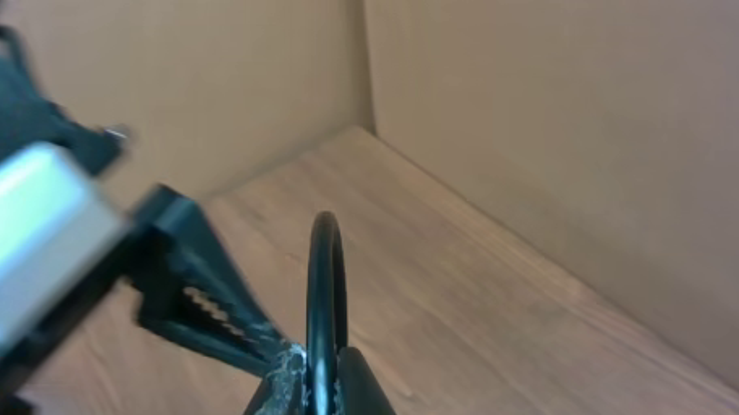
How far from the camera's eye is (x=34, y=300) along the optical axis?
0.094 metres

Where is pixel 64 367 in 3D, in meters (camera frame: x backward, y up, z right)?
(-0.670, -0.209, -0.400)

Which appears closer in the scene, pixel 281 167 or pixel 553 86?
pixel 553 86

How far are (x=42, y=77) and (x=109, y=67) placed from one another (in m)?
0.083

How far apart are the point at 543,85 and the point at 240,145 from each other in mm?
504

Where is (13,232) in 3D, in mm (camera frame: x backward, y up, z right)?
(-93, -5, -66)

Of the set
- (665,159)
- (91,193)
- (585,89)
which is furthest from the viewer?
(585,89)

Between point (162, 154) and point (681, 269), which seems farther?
point (162, 154)

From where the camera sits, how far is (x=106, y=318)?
0.721m

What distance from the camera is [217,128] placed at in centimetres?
83.2

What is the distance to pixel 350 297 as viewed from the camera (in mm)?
700

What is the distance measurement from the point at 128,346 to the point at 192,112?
34.9 cm

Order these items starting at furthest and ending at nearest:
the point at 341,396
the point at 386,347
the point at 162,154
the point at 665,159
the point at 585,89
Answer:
the point at 162,154
the point at 386,347
the point at 585,89
the point at 665,159
the point at 341,396

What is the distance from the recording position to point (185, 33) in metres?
0.724

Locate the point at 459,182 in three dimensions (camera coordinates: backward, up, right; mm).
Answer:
(-804, 39, 134)

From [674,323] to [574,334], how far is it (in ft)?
0.332

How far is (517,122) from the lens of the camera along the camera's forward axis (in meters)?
0.640

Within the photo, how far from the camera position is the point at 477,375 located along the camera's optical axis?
0.602 metres

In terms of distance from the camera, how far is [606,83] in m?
0.514

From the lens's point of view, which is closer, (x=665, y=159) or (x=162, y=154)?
(x=665, y=159)

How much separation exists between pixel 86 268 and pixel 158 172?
755mm

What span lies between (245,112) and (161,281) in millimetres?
693

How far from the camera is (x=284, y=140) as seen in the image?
926 mm
